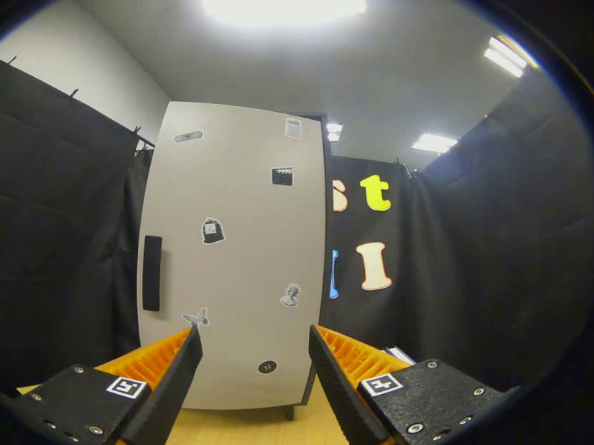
Which of the spot at (x=365, y=77) or the spot at (x=163, y=232) is the shorter distance from the camera? Answer in a sentence.
Of the spot at (x=365, y=77) and the spot at (x=163, y=232), nearest the camera position is the spot at (x=163, y=232).
Which of the spot at (x=199, y=203) or the spot at (x=351, y=309) is the shorter distance from the camera? Answer in a sentence.
Of the spot at (x=199, y=203) and the spot at (x=351, y=309), nearest the camera position is the spot at (x=199, y=203).
Which of the spot at (x=300, y=122) or the spot at (x=173, y=316) is the shorter distance from the camera? Answer in a sentence.
Of the spot at (x=300, y=122) and the spot at (x=173, y=316), nearest the camera position is the spot at (x=173, y=316).
